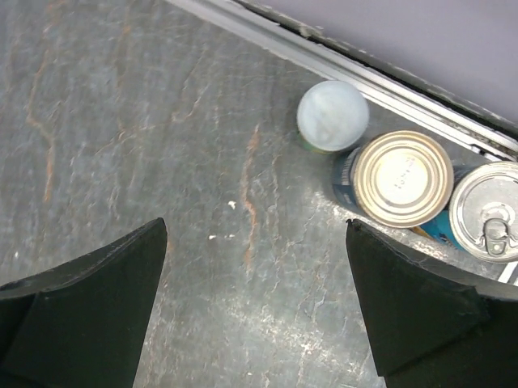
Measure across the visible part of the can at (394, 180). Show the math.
Real size: about 8.0 cm
Edge pixels: (372, 140), (418, 224)
Size in pixels = sqrt((418 - 372)^2 + (224 - 140)^2) = 96 px
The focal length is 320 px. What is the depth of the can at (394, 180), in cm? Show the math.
Depth = focal length * real size / size in pixels = 320 * 8.0 / 96 = 26.7 cm
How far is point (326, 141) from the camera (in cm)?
30.7
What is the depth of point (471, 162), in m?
0.36
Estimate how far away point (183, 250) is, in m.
0.39
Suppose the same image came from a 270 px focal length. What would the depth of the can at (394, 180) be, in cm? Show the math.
Depth = focal length * real size / size in pixels = 270 * 8.0 / 96 = 22.5 cm
